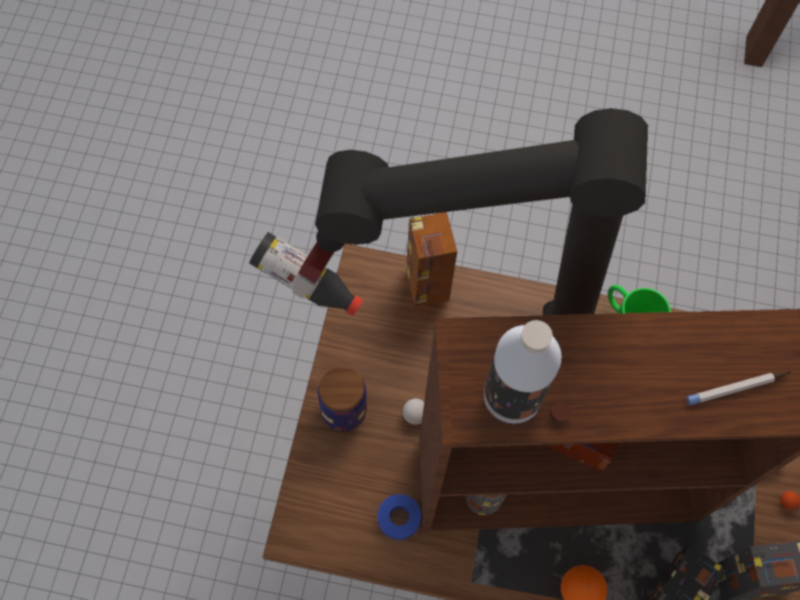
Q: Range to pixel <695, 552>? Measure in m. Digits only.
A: 1.51
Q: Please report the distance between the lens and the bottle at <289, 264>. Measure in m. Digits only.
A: 1.45
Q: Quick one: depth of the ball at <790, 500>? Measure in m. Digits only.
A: 1.59
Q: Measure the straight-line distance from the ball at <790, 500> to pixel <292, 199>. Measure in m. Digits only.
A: 1.63
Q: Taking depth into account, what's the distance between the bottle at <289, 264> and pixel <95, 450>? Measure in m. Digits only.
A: 1.27
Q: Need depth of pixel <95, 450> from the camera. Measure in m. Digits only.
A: 2.48
